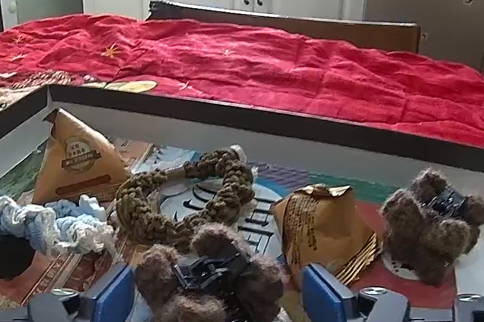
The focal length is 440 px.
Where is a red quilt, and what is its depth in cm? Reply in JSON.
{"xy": [181, 59], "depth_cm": 45.8}
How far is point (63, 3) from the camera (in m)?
2.061
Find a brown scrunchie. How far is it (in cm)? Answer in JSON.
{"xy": [149, 228], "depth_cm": 19.9}
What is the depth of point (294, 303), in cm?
17.8
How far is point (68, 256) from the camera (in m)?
0.199
